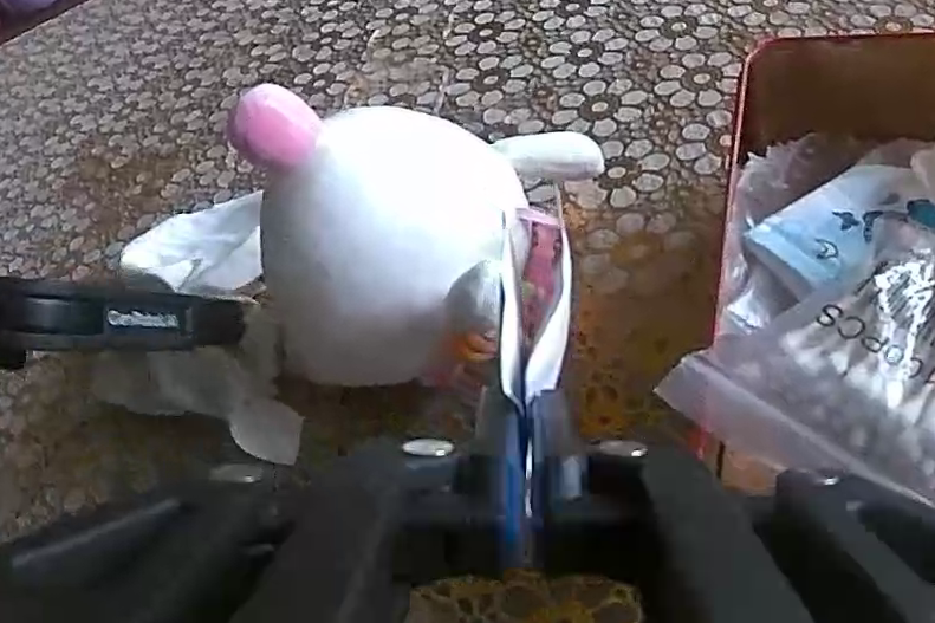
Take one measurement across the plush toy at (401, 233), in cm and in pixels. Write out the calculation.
True span ≈ 8.8 cm
Edge pixels: (377, 384), (421, 112)
Span in pixels = √((421 - 377)² + (384 - 112)²) = 276 px
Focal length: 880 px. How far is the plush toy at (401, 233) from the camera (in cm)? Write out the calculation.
Distance = focal length · true span / span in pixels = 880 · 8.8 / 276 = 28.1 cm
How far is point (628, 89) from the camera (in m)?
0.388
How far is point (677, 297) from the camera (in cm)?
29.8
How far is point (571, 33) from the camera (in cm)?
43.2
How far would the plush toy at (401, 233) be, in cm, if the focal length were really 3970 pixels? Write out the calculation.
Distance = focal length · true span / span in pixels = 3970 · 8.8 / 276 = 126.6 cm
